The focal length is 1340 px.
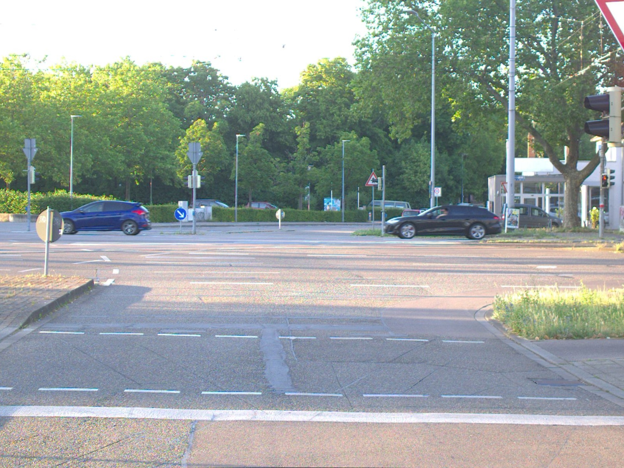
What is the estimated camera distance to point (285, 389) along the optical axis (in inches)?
463

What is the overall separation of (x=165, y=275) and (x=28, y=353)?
13.2 metres

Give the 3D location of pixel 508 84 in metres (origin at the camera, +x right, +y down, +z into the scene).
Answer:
(10.52, -7.97, 71.65)

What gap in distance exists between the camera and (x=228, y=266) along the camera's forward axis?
98.1 ft

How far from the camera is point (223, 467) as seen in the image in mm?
8154

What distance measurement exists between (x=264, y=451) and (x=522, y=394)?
3877 millimetres

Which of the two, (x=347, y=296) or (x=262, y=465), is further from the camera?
(x=347, y=296)

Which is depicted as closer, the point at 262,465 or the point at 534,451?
the point at 262,465

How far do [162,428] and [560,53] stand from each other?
203ft

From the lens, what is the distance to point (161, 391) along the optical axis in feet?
37.8

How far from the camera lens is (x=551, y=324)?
56.1ft

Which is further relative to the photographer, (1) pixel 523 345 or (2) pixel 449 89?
(2) pixel 449 89

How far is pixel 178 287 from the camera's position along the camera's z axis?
24.1 metres

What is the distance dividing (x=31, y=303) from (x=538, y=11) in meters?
51.0

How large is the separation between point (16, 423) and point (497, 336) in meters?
8.69

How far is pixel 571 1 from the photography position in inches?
2504

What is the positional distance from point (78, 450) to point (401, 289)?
53.5 ft

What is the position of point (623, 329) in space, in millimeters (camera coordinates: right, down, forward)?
(3923, 1200, 16902)

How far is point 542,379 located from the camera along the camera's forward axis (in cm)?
1310

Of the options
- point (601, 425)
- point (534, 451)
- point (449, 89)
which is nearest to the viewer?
point (534, 451)

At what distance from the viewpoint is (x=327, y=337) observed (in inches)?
638

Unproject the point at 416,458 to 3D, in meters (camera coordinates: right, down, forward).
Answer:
(0.67, 1.43, 8.61)

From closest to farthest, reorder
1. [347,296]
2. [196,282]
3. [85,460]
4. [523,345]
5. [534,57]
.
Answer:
1. [85,460]
2. [523,345]
3. [347,296]
4. [196,282]
5. [534,57]
